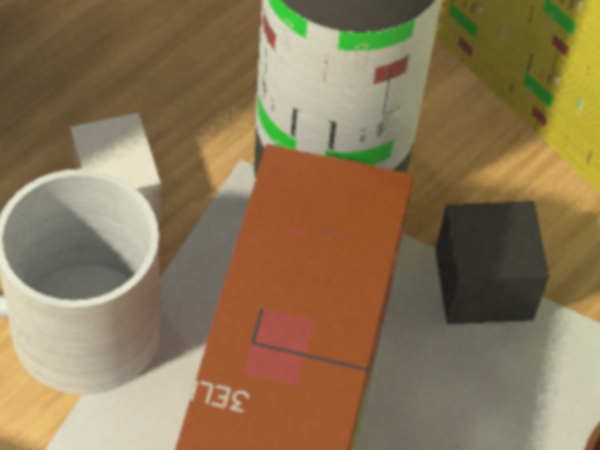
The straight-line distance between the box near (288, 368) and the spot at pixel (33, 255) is 160 millimetres.
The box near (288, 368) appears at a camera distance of 649 millimetres.
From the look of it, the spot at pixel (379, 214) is 691 millimetres from the camera.
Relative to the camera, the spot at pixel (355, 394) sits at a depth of 644 millimetres.
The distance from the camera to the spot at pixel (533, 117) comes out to 835 millimetres.
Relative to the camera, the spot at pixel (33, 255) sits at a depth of 749 millimetres.
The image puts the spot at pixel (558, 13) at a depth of 772 millimetres.
